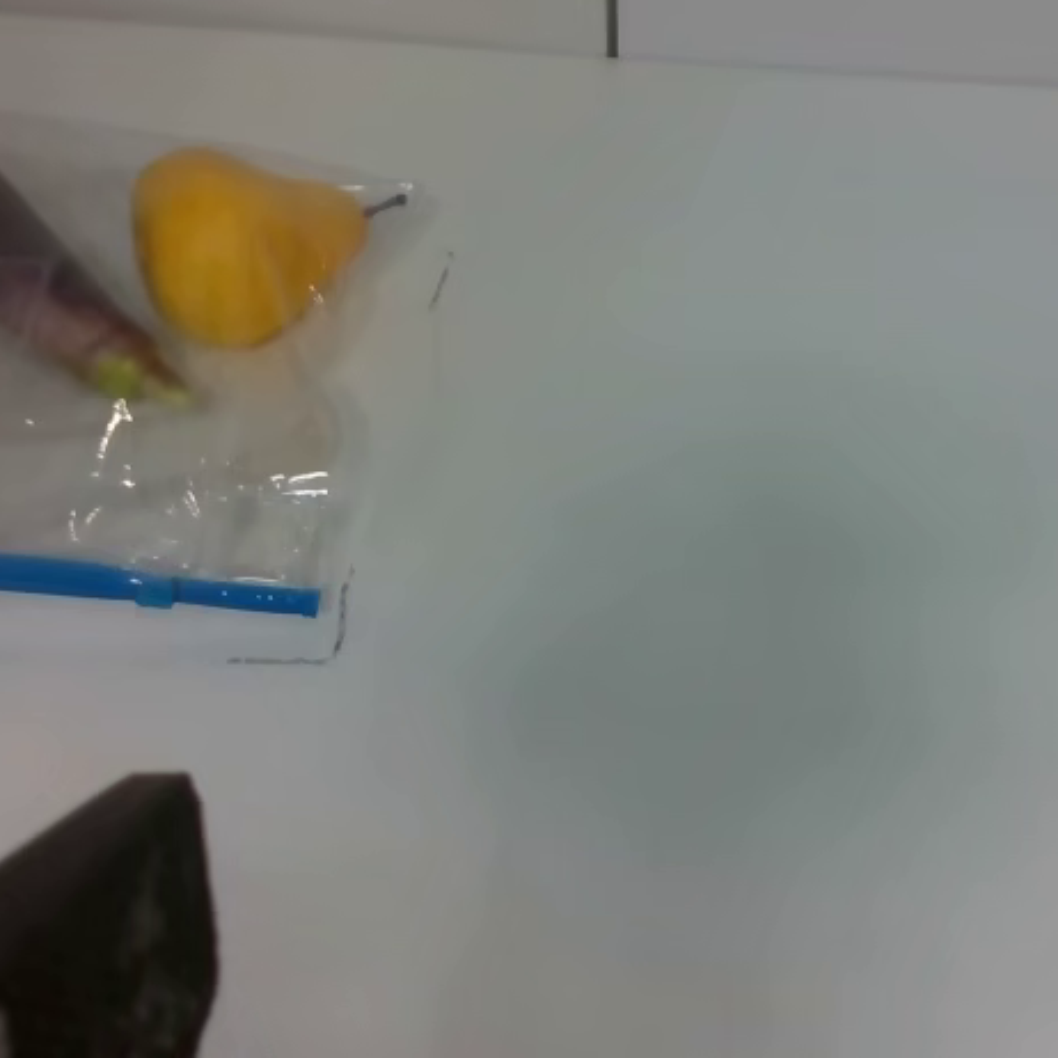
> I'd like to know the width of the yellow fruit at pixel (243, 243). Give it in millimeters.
Around 77 millimeters.
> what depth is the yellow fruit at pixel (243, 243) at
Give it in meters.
Around 0.500 meters.
